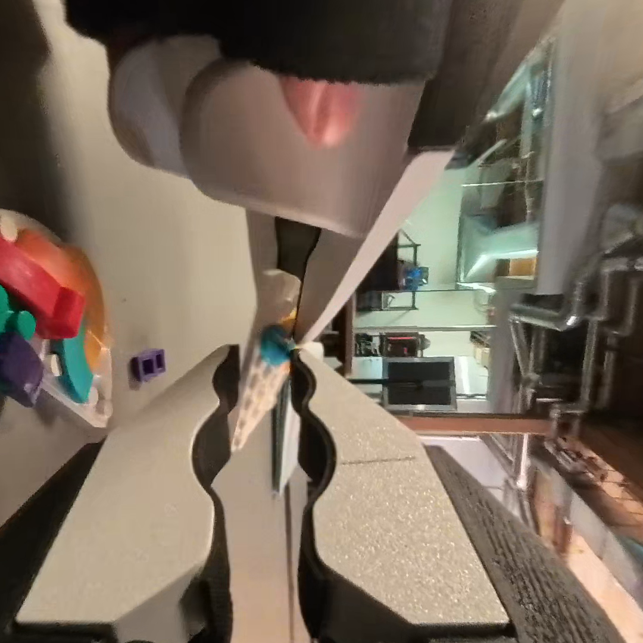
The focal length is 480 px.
What's the depth to the point at <398, 447> in cm? Answer in a sentence.
The range from the camera to the point at <398, 447> is 9.5 centimeters.
Estimate depth: the point at <251, 224>. (Unit: cm) Answer in a sentence.
The estimated depth of the point at <251, 224> from the camera is 31.5 centimeters.
In terms of distance from the camera, by what margin does the point at <381, 172> exceed the point at <386, 535> in cm? Answer in a sentence.
The point at <381, 172> is more remote from the camera than the point at <386, 535> by 3.5 centimeters.
What's the length of the vector from the point at <381, 172> to the point at <398, 447> in cm? Answer in a sentence.
Measured in 3D, the distance from the point at <381, 172> to the point at <398, 447> is 5.7 centimeters.
Need the farther of the point at <254, 160> and the point at <145, 620> from the camera. Answer in a sentence.
Of the point at <254, 160> and the point at <145, 620>, the more remote from the camera is the point at <254, 160>.
Check whether the distance from the camera to the point at <221, 634> exceeds 10 centimeters.
yes
